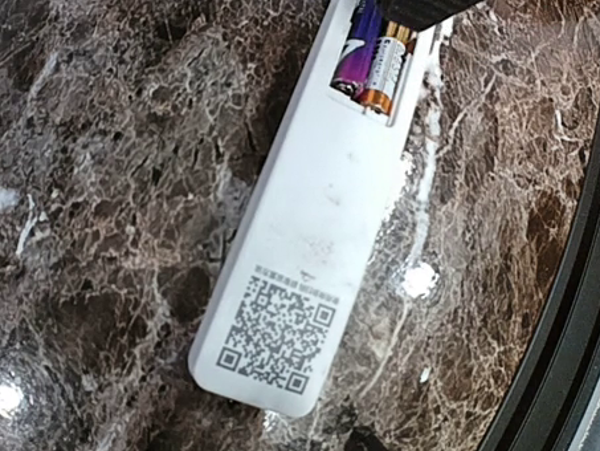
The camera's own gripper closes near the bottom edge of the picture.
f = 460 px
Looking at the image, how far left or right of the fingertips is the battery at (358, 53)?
Around 3.0 cm to the right.
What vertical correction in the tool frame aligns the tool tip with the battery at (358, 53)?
A correction of 7.7 cm up.
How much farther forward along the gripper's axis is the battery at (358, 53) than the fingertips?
7.9 cm from the fingertips.
